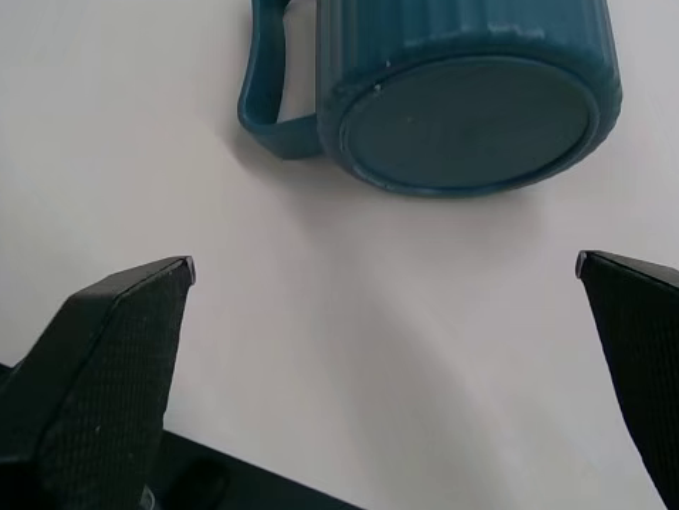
In the comparison between the spot at pixel <108, 314> and the spot at pixel <277, 453>, the closer to the camera is the spot at pixel <108, 314>.
In the comparison between the spot at pixel <84, 355> and the spot at pixel <452, 155>, the closer to the camera is the spot at pixel <84, 355>.
In the comparison between the spot at pixel <439, 16> and the spot at pixel <297, 308>, the closer to the camera is the spot at pixel <439, 16>.
The distance from the spot at pixel <439, 16> to the spot at pixel <452, 155> is 45 millimeters.
From the lens, the spot at pixel <595, 97> is about 128 millimeters away.
